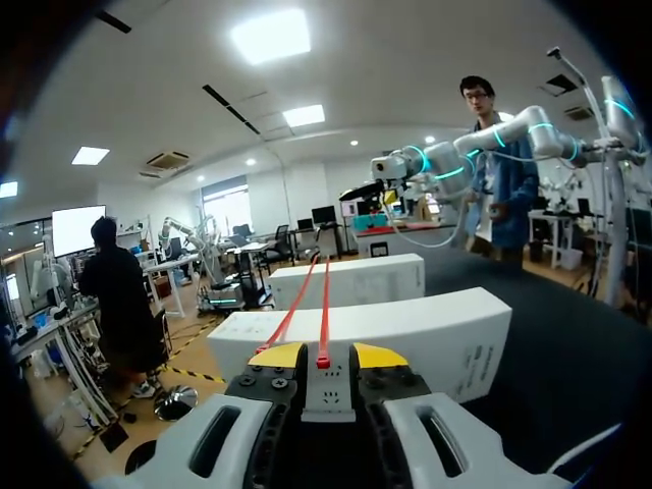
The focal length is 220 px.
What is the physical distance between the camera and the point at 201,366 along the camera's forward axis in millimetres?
1341

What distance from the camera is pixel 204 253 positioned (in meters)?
2.534

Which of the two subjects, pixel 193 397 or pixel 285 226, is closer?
pixel 193 397

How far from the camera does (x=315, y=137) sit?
3653 millimetres

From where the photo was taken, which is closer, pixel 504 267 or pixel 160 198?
pixel 504 267

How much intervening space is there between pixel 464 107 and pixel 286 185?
4441 millimetres

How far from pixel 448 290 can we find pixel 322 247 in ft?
15.545

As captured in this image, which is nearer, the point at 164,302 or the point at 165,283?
the point at 164,302

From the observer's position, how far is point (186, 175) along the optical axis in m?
3.896

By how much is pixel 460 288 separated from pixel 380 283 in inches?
9.46

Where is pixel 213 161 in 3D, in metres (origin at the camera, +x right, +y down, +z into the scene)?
(-2.413, -1.858, 3.682)

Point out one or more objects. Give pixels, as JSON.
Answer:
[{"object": "strands", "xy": [325, 326]}]

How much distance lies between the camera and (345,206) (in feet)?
16.017

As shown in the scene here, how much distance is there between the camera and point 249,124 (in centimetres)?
277.3

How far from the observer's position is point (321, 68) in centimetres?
175.9

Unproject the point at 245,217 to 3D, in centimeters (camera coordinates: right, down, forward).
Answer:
(-230.8, -92.3, 543.4)

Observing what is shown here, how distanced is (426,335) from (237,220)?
5994mm

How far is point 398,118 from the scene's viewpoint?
334.3cm
